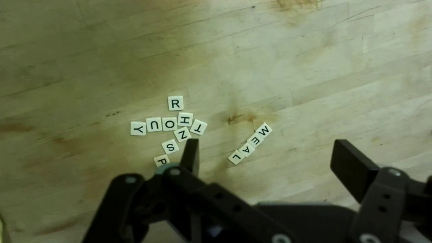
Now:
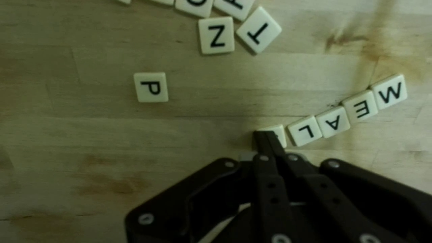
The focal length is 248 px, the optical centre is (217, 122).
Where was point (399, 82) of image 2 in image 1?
[265, 126]
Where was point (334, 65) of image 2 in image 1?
[235, 128]
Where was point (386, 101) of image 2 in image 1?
[264, 134]
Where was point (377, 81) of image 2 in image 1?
[256, 128]
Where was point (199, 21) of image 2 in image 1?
[174, 131]
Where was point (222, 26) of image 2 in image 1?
[183, 130]
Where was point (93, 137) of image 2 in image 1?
hidden
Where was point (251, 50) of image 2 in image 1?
[198, 134]
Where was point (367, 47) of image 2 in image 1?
[245, 117]
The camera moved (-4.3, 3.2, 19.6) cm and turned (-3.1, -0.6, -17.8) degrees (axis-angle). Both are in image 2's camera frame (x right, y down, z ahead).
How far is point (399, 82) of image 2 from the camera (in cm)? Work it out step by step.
Match in image 1: (265, 126)
Lens distortion: small
Corrected for the turn = (265, 126) rotated by (3.1, 0.6, 17.8) degrees = (266, 128)
Shift in x = 266 - 399 = -133 px
Pixels from centre = 266 - 217 = 49 px
Depth = (focal length · move right - pixels from centre · move ahead) / shift = (248 · (-4.3) - 49 · 19.6) / (-133) = (-1066.4 - 960.4) / (-133) = -2026.8 / (-133) = 15.2 cm
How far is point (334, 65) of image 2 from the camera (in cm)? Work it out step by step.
Match in image 1: (235, 128)
Lens distortion: small
Corrected for the turn = (235, 128) rotated by (3.1, 0.6, 17.8) degrees = (237, 120)
Shift in x = 237 - 334 = -97 px
Pixels from centre = 237 - 217 = 20 px
Depth = (focal length · move right - pixels from centre · move ahead) / shift = (248 · (-4.3) - 20 · 19.6) / (-97) = (-1066.4 - 392) / (-97) = -1458.4 / (-97) = 15.0 cm
